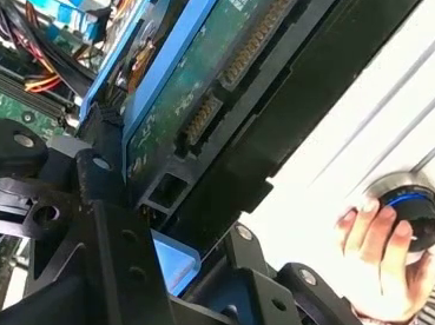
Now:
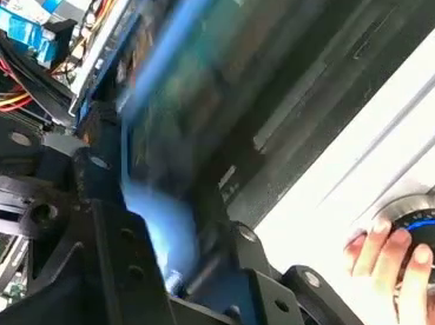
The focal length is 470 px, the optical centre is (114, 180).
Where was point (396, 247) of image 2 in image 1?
[382, 223]
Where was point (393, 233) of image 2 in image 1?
[380, 211]
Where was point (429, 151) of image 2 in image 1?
[411, 133]
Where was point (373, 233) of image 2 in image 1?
[363, 212]
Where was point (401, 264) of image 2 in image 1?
[386, 237]
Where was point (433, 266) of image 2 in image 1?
[413, 238]
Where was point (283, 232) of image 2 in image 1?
[280, 208]
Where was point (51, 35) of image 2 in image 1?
[94, 19]
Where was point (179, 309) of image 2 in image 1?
on the gripper
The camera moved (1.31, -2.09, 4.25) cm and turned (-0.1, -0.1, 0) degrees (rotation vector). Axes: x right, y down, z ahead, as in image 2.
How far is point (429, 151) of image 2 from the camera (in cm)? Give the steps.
Match in image 1: (411, 133)
Lens distortion: too large to triangulate
Depth ≈ 38.9 cm
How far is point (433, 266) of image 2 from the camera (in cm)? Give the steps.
Match in image 1: (413, 238)
Lens distortion: too large to triangulate
Depth ≈ 38.6 cm
